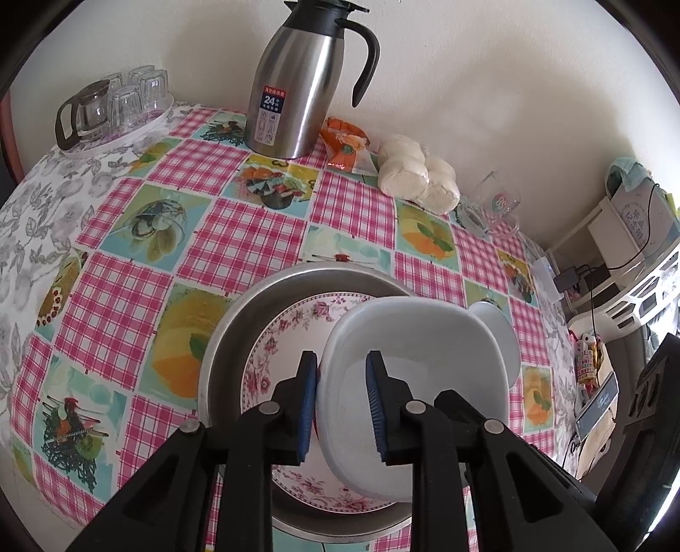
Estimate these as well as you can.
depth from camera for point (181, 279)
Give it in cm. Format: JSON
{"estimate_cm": 23.1}

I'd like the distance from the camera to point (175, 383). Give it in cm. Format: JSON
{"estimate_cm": 18.7}

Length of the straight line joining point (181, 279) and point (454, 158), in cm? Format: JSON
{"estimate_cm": 57.3}

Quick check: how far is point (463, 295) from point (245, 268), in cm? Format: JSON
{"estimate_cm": 30.1}

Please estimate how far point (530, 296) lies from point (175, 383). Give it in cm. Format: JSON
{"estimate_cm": 60.0}

